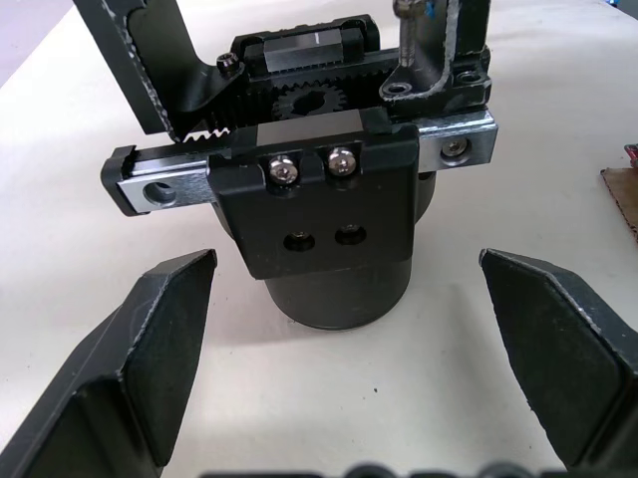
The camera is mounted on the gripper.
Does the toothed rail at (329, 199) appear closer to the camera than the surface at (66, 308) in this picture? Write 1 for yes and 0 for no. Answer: 1
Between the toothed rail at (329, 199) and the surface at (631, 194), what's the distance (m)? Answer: 0.118 m
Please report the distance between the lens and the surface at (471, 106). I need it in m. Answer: 0.070 m
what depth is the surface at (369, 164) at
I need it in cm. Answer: 6.3 cm
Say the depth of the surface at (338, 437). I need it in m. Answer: 0.097 m
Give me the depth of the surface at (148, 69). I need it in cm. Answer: 6.4 cm
